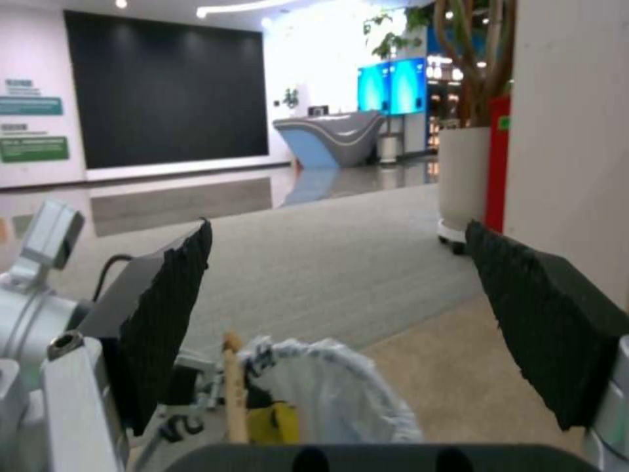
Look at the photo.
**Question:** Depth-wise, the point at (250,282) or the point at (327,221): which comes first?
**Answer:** point at (250,282)

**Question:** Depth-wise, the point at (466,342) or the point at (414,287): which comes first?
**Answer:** point at (466,342)

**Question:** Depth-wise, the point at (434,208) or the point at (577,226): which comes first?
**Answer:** point at (577,226)

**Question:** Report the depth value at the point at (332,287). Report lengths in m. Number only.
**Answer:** 1.4

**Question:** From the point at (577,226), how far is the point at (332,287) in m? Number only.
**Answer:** 0.9

